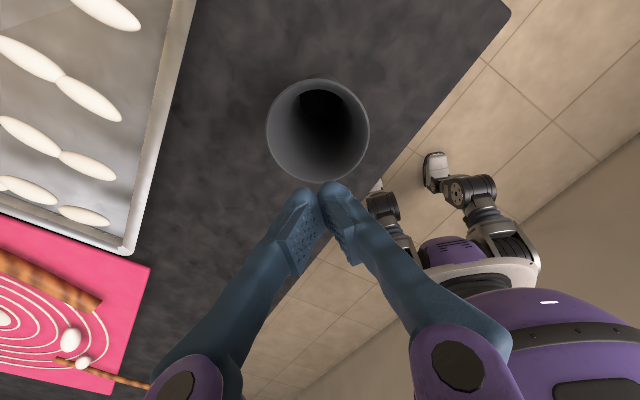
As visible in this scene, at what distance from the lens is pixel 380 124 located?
1.348 feet

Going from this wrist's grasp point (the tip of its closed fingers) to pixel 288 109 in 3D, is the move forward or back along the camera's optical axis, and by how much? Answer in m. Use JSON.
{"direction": "forward", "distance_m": 0.119}

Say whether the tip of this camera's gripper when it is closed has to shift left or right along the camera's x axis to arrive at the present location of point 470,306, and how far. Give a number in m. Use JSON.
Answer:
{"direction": "right", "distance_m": 0.037}

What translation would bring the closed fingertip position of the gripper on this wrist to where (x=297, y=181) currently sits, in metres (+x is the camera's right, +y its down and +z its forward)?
(-0.046, -0.040, 0.335)

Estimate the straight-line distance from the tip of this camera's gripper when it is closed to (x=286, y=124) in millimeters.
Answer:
148

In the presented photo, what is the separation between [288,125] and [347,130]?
0.066m

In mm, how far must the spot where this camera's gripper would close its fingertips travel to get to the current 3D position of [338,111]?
297

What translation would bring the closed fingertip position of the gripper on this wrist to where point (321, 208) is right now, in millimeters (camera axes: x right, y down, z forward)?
(0, 2, -12)

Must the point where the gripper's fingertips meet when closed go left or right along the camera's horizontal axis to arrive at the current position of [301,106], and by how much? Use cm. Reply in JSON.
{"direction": "left", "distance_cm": 3.2}

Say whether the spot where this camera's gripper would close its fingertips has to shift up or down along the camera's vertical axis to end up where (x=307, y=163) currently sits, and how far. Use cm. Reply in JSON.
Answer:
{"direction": "up", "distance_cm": 4.0}

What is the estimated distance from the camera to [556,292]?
0.476m

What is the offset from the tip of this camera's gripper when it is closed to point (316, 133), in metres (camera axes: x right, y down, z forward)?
(-0.006, -0.098, 0.201)

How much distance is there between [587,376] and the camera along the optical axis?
33.9 centimetres

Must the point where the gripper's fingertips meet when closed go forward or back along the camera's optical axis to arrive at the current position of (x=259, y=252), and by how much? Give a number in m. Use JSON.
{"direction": "back", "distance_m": 0.038}

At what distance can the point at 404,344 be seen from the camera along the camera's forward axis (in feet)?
5.727

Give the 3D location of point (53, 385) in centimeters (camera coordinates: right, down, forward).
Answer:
(-110.1, 76.6, 97.5)

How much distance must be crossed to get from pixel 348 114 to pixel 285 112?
82mm

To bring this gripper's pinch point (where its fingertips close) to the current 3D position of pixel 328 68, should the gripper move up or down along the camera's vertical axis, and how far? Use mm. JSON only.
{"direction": "up", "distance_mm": 208}

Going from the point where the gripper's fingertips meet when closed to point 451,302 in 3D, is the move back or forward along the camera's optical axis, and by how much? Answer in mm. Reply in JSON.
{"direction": "back", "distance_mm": 75}

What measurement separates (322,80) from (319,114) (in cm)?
22.6
